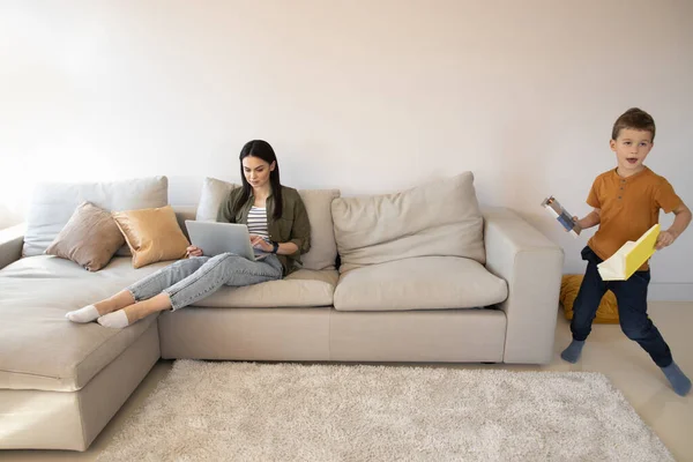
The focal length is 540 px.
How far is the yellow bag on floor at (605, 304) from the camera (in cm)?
325.6
